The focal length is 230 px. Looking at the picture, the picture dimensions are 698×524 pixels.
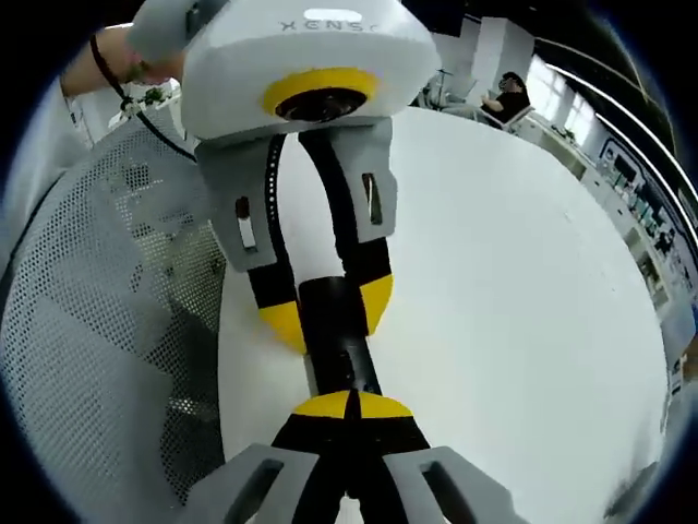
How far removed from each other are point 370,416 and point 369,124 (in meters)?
0.127

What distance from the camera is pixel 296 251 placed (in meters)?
0.198

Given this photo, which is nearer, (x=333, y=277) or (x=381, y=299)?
(x=381, y=299)

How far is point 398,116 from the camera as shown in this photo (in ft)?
1.492

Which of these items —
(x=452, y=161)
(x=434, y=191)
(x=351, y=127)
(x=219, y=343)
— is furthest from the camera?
(x=452, y=161)

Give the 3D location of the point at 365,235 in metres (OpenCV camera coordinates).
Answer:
(0.008, -0.024, 0.121)

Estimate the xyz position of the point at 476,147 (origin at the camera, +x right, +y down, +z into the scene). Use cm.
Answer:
(28.1, -29.6, 40.0)

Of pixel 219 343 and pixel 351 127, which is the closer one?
pixel 351 127

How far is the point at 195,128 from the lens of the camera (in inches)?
1.77

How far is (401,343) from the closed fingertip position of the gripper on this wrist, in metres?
0.043

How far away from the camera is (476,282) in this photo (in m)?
0.195

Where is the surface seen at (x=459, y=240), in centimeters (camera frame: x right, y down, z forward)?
(11.5, -4.1, 22.3)

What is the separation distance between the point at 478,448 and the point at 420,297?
5.28 inches

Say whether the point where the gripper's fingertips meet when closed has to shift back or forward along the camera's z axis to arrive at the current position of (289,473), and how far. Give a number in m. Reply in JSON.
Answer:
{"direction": "back", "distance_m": 0.083}

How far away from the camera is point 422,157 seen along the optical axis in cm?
32.3

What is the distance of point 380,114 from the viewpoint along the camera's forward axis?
7.3cm

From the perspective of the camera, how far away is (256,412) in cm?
12.5

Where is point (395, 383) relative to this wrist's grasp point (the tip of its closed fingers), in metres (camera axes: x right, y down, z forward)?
(0.019, 0.016, 0.017)

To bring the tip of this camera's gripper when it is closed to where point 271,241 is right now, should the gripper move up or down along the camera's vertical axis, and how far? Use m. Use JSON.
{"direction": "up", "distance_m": 0.074}

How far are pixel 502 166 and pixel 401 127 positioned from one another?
0.231 meters

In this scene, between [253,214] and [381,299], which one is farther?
[381,299]

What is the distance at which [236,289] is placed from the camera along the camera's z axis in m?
0.173

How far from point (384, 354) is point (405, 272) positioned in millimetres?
75

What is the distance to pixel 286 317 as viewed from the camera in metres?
0.130

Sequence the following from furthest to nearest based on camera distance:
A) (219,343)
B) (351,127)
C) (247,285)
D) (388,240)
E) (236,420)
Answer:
(388,240) → (247,285) → (219,343) → (236,420) → (351,127)

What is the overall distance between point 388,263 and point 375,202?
0.120 feet

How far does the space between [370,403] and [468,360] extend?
0.105 meters
